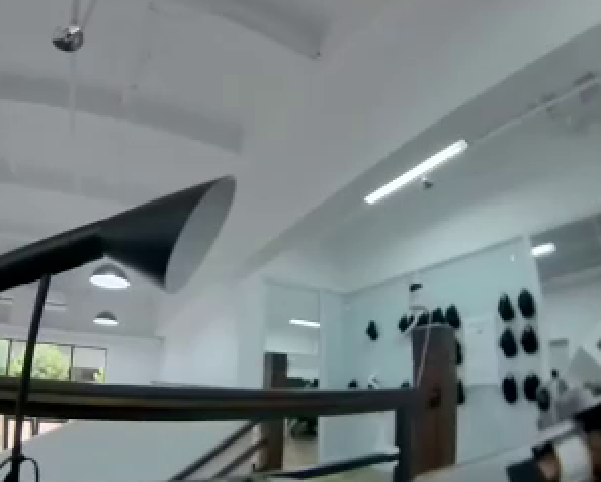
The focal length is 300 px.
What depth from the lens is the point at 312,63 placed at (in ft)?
9.407

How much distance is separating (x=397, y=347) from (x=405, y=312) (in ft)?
1.437

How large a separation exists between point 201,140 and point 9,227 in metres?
4.064

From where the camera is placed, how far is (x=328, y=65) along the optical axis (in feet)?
8.567

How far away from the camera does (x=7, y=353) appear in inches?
171.88

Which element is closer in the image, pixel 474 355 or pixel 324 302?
pixel 474 355

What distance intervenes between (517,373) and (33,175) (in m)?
6.234

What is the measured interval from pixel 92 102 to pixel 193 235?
366.2 cm

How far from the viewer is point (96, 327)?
221.69 inches

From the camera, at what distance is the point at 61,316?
5.431 metres

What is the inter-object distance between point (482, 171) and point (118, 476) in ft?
14.512

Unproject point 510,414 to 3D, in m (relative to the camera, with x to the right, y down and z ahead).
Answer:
(2.022, 1.415, 2.336)

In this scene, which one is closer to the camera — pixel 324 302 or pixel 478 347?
pixel 478 347

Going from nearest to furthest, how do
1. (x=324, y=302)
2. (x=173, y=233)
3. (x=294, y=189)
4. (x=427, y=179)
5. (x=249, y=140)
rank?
(x=173, y=233)
(x=294, y=189)
(x=427, y=179)
(x=249, y=140)
(x=324, y=302)

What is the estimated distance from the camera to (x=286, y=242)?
8.922 ft

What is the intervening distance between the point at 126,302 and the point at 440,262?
651.1cm

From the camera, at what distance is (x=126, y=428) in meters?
1.631

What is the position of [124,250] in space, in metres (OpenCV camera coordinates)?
(-0.182, 0.002, 0.290)

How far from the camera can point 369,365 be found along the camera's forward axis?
3.925 m

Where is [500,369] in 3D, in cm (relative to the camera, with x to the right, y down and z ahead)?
(198.9, 109.7, 262.5)

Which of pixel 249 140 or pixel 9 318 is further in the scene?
pixel 9 318

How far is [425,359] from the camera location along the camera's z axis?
126.1cm

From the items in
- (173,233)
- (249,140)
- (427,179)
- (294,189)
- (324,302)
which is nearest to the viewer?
(173,233)
